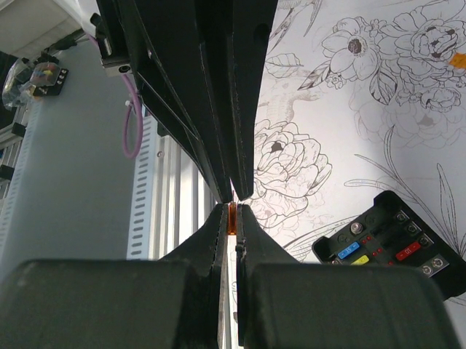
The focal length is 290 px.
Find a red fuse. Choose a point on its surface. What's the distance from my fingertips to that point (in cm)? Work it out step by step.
Where the fingertips would meet: pixel (224, 210), depth ~ 14.9 cm
Red fuse: pixel (415, 246), depth ~ 21.9 cm
Ahead = object depth - fingertip depth = 21.9 - 14.9 = 7.0 cm
Right of the fingertips ~ 14.5 cm
Down from the fingertips ~ 3.7 cm
Distance = sqrt(ahead**2 + right**2 + down**2) = sqrt(7.0**2 + 14.5**2 + 3.7**2) = 16.5 cm
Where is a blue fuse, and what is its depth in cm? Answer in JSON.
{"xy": [354, 245], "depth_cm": 23.9}
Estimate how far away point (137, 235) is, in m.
0.400
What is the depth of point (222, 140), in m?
0.132
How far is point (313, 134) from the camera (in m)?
0.329
